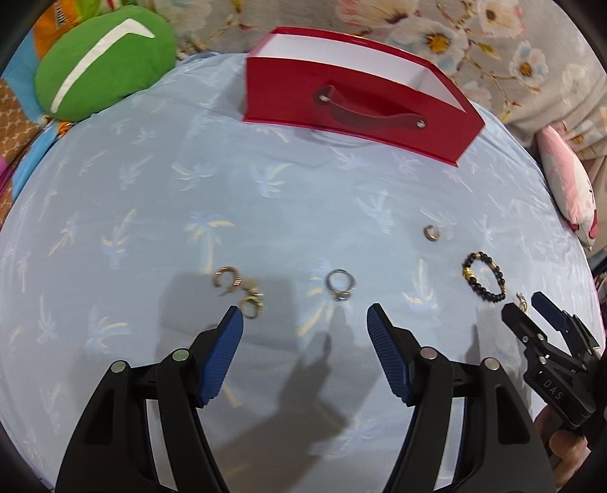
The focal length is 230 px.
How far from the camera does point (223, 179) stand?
204mm

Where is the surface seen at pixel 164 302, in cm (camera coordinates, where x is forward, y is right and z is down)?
(13.9, -9.8, 3.9)

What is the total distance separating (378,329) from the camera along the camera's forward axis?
0.100 meters

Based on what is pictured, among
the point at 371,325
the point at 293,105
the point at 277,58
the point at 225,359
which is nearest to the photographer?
the point at 225,359

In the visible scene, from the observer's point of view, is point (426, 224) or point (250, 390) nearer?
point (250, 390)

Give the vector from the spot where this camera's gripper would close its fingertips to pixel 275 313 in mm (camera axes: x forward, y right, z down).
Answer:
(19, -18, 10)

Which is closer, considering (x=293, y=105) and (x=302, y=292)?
(x=302, y=292)

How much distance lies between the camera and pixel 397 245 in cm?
19.3

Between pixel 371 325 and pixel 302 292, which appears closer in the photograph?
pixel 371 325

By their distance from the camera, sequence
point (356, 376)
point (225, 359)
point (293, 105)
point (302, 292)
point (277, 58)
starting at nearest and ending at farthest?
point (225, 359)
point (356, 376)
point (302, 292)
point (277, 58)
point (293, 105)

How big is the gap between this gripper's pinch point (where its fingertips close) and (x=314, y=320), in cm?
2.6

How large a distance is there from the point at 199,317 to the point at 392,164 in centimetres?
25.8

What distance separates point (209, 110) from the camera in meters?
0.270

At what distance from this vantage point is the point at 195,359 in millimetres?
72

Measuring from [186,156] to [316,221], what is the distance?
0.158m

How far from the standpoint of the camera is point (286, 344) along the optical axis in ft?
0.459

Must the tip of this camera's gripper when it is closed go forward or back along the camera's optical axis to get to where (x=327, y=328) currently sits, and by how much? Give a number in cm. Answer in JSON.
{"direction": "forward", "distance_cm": 1.8}

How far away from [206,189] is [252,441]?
20.3 cm

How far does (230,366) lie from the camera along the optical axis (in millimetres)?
127

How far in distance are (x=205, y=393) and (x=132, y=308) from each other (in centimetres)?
11.5

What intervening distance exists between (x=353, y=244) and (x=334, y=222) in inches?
0.96

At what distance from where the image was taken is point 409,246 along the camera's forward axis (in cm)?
19.5

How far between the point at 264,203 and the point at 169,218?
8.5 cm

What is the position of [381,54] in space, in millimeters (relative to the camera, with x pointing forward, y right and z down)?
(330, 155, -385)

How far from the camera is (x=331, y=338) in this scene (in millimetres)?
146

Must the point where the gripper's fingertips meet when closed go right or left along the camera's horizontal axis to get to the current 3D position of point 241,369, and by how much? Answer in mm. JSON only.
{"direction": "left", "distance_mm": 38}

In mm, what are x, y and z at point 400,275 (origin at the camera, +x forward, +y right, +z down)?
(178, 78, 24)
